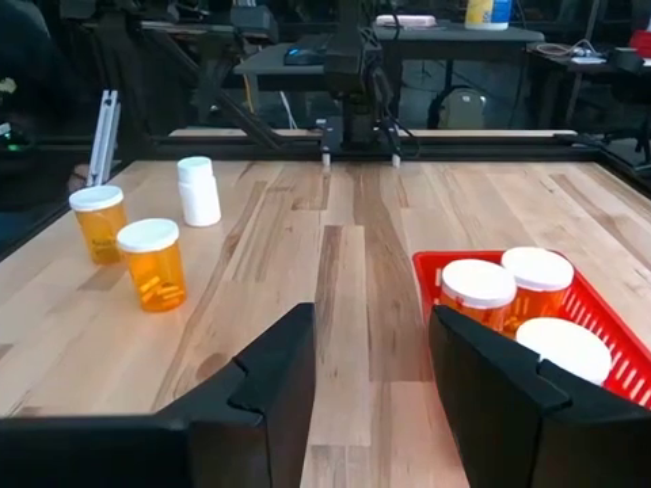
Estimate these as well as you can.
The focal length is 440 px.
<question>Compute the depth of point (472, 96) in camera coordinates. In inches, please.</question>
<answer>about 127.3 inches</answer>
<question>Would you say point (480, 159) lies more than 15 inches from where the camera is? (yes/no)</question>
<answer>yes</answer>
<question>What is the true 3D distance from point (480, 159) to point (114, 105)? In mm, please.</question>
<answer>about 552 millimeters</answer>
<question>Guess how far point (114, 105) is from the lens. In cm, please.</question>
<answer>about 64.4 centimeters</answer>
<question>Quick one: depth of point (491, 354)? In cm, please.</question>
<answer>about 7.6 centimeters</answer>
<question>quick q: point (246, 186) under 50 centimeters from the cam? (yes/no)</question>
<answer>no</answer>
